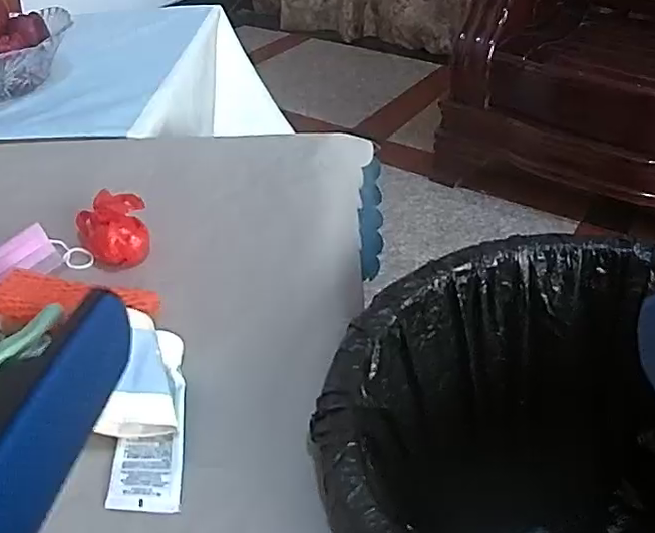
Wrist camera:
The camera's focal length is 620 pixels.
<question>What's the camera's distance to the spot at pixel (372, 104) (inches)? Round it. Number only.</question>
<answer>74</answer>
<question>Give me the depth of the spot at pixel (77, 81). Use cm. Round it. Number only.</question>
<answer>88</answer>
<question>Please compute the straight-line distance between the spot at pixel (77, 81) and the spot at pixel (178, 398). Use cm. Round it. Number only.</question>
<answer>67</answer>
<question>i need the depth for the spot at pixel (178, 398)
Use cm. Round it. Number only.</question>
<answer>40</answer>
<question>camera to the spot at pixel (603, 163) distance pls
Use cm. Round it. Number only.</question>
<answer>121</answer>
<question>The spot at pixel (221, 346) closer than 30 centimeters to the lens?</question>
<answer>No.</answer>
